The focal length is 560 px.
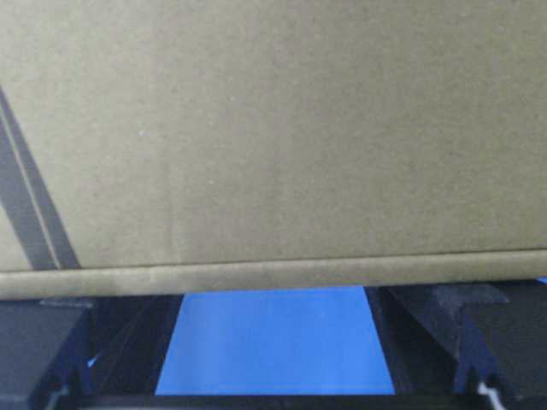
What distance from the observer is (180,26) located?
7.4 centimetres

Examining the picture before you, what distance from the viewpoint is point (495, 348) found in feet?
0.250

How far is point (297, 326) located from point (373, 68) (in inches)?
10.95

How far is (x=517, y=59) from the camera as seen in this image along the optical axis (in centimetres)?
7.7

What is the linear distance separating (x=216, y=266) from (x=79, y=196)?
2.4cm

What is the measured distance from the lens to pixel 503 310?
0.278 ft

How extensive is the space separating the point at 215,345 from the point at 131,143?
275 millimetres

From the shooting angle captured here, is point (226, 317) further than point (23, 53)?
Yes

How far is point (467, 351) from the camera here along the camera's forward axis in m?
0.083

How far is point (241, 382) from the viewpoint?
0.346m

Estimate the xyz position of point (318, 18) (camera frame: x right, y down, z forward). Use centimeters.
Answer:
(0.6, -2.6, 7.3)

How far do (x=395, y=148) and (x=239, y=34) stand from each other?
0.028 m

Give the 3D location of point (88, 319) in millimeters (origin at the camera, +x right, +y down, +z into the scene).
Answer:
(-28, 17, 87)

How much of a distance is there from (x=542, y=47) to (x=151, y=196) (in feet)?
0.196

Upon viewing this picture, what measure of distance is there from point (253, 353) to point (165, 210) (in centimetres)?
27.0

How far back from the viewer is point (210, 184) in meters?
0.084

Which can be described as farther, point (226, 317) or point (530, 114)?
point (226, 317)

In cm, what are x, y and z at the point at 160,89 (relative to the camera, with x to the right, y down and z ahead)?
(-1.5, -1.7, 7.7)

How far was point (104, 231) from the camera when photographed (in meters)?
0.088

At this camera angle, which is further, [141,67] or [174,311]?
[174,311]

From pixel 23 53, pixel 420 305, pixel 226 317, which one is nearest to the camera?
pixel 23 53

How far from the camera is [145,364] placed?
0.122 metres

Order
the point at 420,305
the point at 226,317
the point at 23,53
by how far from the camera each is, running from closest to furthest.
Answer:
1. the point at 23,53
2. the point at 420,305
3. the point at 226,317
